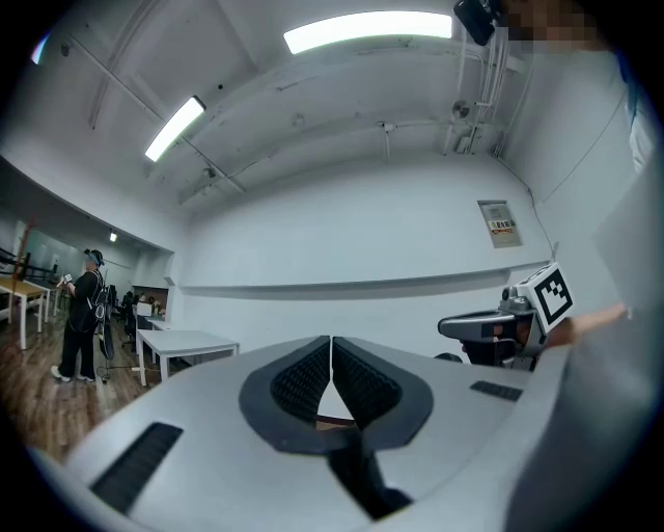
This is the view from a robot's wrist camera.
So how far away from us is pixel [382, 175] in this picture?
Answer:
Approximately 199.5 centimetres
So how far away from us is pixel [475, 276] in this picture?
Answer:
Approximately 130.1 centimetres
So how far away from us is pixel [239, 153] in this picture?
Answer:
Approximately 232.3 centimetres
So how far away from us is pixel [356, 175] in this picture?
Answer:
Approximately 213.4 centimetres
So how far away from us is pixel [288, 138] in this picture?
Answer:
Approximately 219.4 centimetres
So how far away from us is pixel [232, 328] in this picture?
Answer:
Approximately 188.5 centimetres
